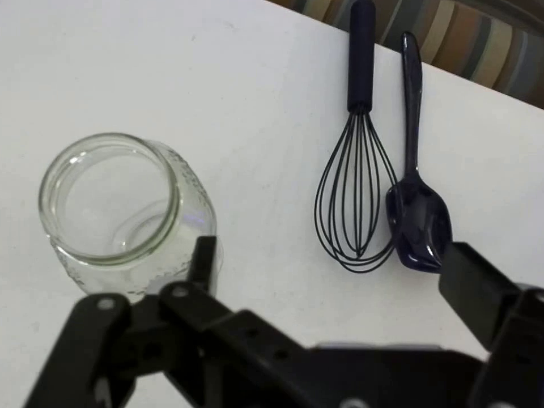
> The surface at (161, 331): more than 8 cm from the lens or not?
yes
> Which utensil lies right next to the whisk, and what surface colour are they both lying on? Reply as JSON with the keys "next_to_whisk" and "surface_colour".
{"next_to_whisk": "spoon", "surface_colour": "white"}
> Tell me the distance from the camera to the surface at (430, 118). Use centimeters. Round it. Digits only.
40
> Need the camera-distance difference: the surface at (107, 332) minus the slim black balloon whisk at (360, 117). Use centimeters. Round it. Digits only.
-29
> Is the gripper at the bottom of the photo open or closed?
Open
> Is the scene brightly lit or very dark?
Brightly lit
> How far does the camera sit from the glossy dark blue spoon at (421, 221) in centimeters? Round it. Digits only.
32
